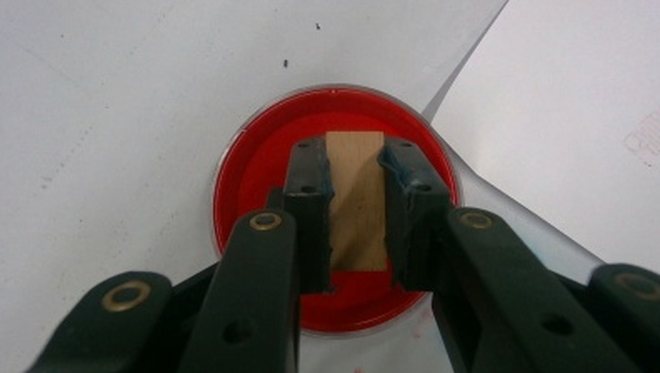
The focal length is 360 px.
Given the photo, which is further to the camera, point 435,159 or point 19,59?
point 19,59

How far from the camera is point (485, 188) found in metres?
0.124

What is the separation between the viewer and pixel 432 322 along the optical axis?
0.120 metres

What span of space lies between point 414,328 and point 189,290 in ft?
0.262

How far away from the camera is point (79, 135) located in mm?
134

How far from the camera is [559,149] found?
123mm

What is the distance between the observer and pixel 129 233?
12.9 centimetres

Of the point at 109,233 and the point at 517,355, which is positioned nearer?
the point at 517,355

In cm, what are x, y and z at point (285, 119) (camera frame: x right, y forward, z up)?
(-1.4, 11.7, 2.2)

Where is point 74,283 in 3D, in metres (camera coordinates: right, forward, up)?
(-0.091, 0.128, -0.035)

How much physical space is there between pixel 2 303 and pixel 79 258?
31 millimetres

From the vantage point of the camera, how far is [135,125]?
0.437 ft

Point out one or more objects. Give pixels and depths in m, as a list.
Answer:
- small wooden block (357,198): 0.101 m
- round red dish (314,313): 0.109 m

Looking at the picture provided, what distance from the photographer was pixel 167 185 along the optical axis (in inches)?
5.12

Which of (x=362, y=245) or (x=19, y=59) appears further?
(x=19, y=59)

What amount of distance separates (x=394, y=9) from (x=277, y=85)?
0.051 m

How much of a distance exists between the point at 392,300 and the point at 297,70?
0.086m

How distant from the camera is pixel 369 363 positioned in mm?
120
